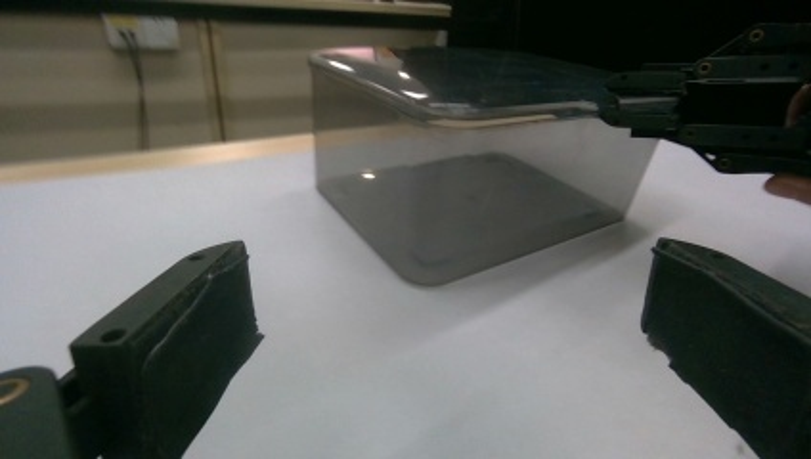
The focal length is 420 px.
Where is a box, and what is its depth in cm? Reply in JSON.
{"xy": [475, 165], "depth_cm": 21.1}
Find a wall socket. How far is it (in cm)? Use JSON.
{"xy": [153, 29], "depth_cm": 114.7}
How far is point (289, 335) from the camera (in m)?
0.21
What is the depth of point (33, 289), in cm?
21.4
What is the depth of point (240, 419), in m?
0.17
